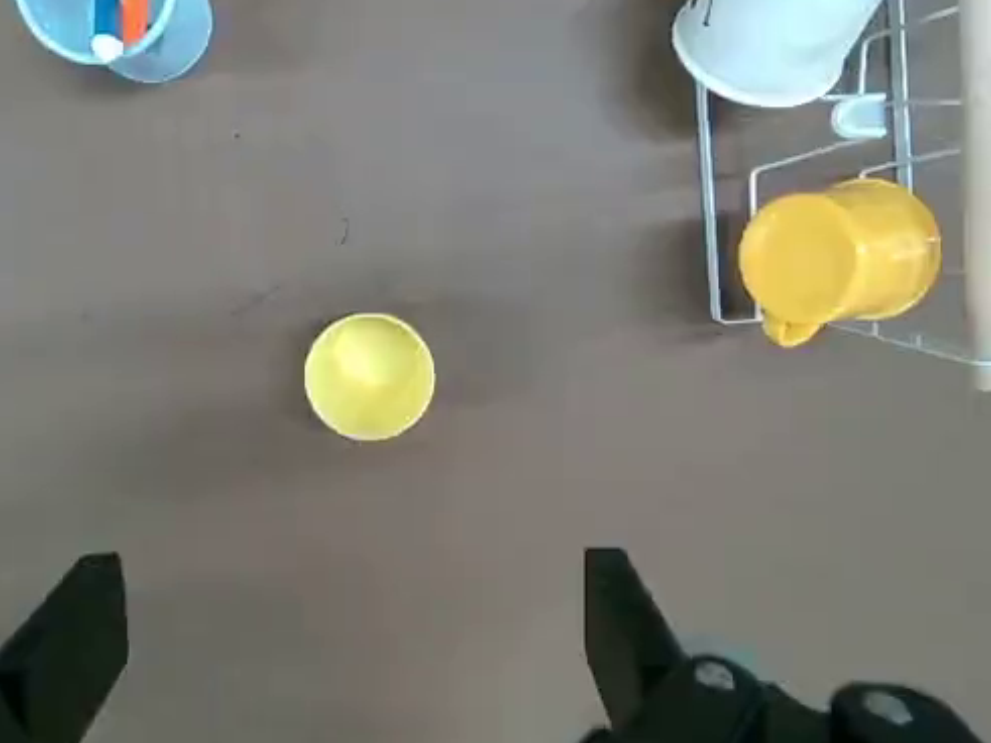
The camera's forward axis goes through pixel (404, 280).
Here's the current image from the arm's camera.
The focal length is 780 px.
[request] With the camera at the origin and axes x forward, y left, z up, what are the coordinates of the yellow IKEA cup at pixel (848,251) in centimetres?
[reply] (36.7, -21.0, 1.4)
